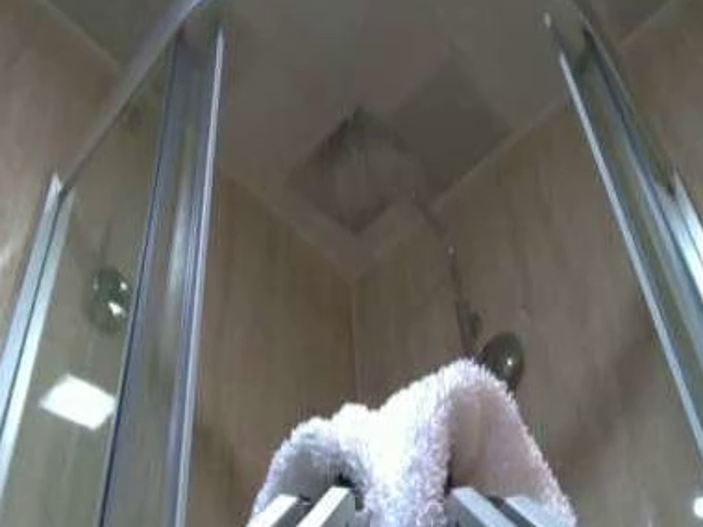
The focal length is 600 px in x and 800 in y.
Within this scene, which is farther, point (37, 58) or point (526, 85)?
point (526, 85)

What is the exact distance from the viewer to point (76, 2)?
1.299 metres

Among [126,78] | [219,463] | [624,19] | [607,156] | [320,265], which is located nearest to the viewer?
[607,156]

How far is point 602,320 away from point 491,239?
1.173ft

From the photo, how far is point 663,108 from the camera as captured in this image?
51.98 inches

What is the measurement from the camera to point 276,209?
5.304 ft

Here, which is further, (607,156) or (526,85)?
(526,85)

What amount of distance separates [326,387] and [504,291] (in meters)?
0.479

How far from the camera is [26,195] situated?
1100mm

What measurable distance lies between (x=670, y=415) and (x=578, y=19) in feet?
1.732

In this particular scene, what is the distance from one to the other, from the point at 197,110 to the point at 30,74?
0.582 m

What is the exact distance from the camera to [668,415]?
3.394 feet

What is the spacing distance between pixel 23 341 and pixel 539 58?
1.155 metres

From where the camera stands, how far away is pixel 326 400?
151.4 cm

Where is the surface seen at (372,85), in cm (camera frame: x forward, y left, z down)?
(145.3, -5.0, -31.9)

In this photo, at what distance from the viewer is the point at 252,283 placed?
1493mm

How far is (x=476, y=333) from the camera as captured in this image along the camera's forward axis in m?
1.428

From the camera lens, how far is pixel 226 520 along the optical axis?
1142mm

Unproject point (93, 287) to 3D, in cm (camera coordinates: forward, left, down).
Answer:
(109.8, 46.7, 3.2)

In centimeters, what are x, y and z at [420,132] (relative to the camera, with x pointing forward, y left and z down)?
(148.9, -16.9, -24.3)

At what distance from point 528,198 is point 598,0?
1.205 feet

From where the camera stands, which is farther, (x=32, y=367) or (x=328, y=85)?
(x=328, y=85)

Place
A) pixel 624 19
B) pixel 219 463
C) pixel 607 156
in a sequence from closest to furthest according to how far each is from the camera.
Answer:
pixel 607 156, pixel 219 463, pixel 624 19
